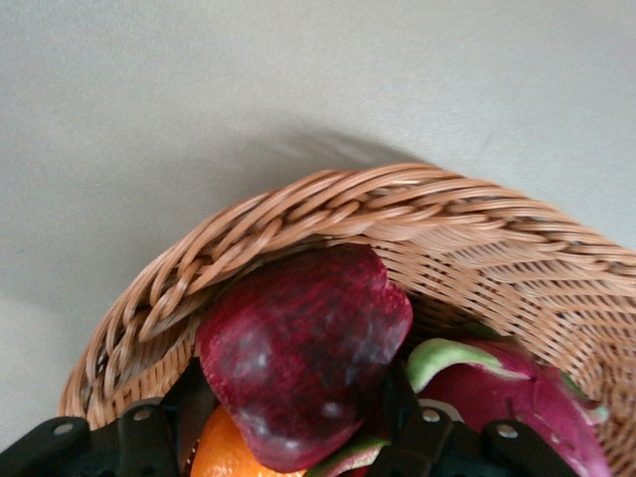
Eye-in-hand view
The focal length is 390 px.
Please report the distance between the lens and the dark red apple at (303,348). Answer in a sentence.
The distance from the camera to the dark red apple at (303,348) is 123 millimeters.
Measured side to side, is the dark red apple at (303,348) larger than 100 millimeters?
no
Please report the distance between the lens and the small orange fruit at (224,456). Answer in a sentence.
In this image, the depth of the small orange fruit at (224,456) is roughly 158 millimeters.
